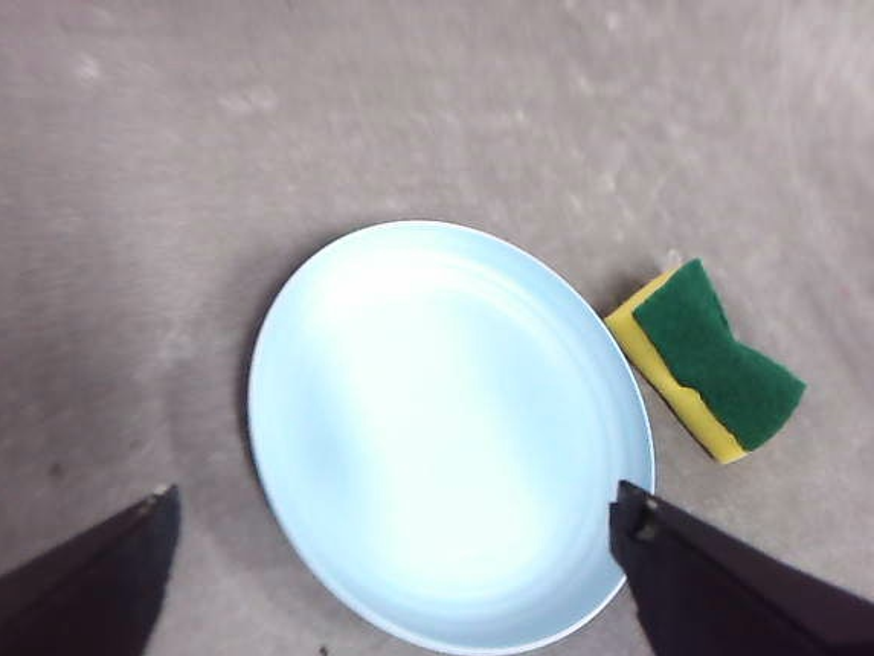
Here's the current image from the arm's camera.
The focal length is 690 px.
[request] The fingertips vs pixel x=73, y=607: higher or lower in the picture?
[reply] higher
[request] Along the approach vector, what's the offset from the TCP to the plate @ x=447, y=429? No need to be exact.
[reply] 182 mm
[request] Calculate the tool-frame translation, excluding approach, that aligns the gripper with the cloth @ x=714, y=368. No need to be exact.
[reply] right: 172 mm, then down: 61 mm
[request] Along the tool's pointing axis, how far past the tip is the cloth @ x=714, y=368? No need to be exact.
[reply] 240 mm
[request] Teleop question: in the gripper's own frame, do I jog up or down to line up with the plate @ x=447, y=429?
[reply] down
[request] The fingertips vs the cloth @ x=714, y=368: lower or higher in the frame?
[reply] lower
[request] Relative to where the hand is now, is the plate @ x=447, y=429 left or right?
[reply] right
